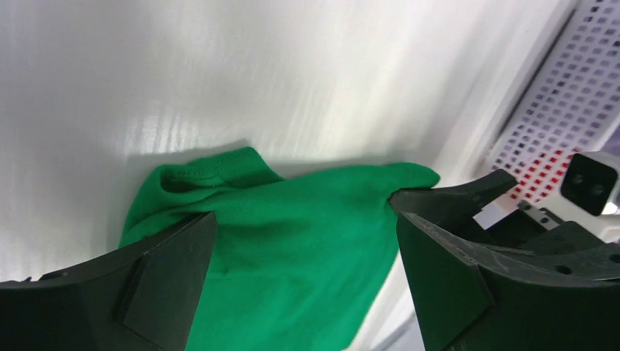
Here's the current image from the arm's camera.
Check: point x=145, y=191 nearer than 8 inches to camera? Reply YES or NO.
YES
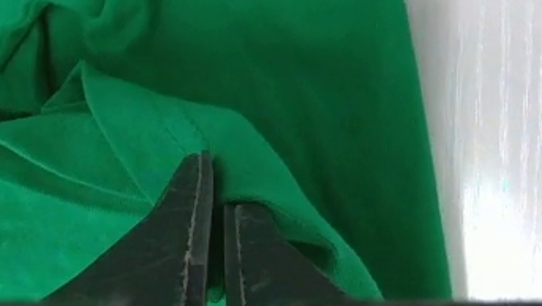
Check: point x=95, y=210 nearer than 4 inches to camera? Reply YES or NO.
NO
